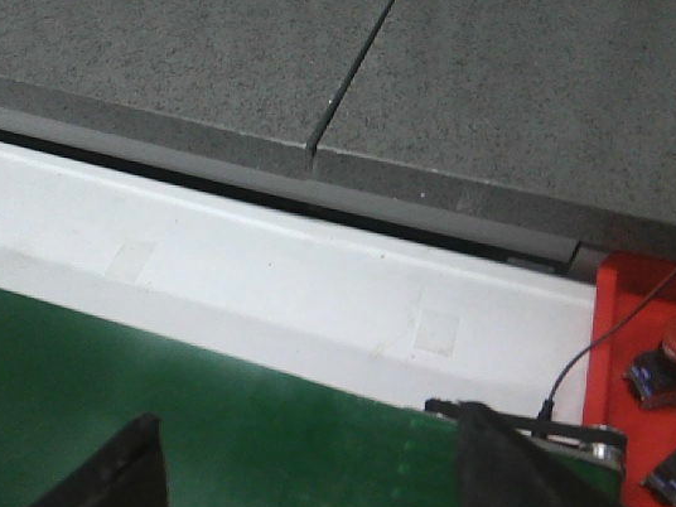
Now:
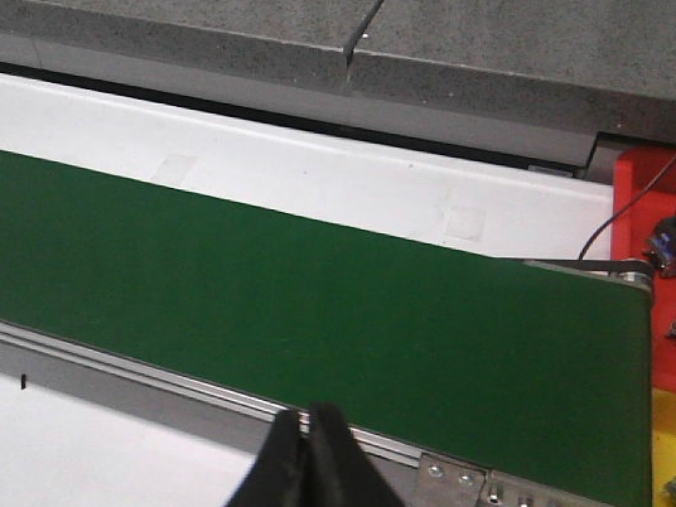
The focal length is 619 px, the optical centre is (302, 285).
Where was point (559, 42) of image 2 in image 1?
[542, 136]
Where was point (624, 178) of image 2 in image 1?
[607, 288]
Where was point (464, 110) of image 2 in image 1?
[438, 209]
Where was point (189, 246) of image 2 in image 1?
[131, 405]
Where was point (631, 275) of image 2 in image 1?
[601, 448]
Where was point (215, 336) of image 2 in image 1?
out of view
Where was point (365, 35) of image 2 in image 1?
[330, 126]
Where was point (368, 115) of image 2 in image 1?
[338, 200]
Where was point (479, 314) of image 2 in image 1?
[436, 504]
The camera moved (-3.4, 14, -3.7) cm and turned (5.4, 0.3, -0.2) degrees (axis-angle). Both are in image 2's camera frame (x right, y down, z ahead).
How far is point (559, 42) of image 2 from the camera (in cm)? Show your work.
Match in image 1: (542, 136)
Lens distortion: small
With the camera's turn undone = (542, 136) rotated by (-5.4, -0.3, 0.2) degrees = (534, 198)
Parallax in y = 198 − 42 = 156 px
Pixels from centre = 198 − 285 = -87 px
Depth = (focal length × move down − pixels from centre × move ahead) / parallax = (619 × 14 − (-87) × (-3.7)) / 156 = (8666 − 321.9) / 156 = 8344.1 / 156 = 53.5 cm
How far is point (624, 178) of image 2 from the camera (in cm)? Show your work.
Match in image 1: (607, 288)
Lens distortion: small
With the camera's turn undone = (607, 288) rotated by (-5.4, -0.3, 0.2) degrees = (604, 348)
Parallax in y = 348 − 178 = 170 px
Pixels from centre = 348 − 285 = 63 px
Depth = (focal length × move down − pixels from centre × move ahead) / parallax = (619 × 14 − 63 × (-3.7)) / 170 = (8666 − (-233.1)) / 170 = 8899.1 / 170 = 52.3 cm
